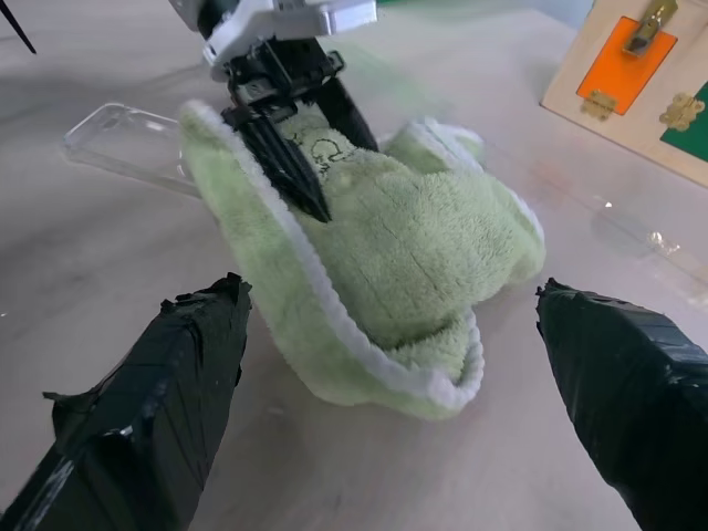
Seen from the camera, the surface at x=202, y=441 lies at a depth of 7.3 centimetres.
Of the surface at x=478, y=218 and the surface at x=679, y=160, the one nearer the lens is the surface at x=478, y=218.
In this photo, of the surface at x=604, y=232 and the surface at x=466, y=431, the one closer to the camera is the surface at x=466, y=431.
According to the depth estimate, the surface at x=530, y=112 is 42.3 centimetres from the camera.
